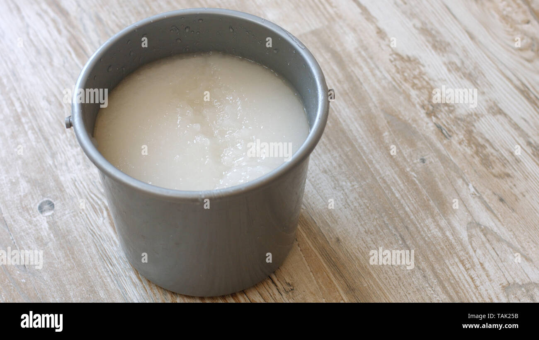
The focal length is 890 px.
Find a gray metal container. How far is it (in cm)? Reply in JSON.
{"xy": [231, 210], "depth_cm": 59.1}
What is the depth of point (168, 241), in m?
0.620
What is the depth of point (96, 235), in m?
0.711
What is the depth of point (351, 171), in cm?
74.6
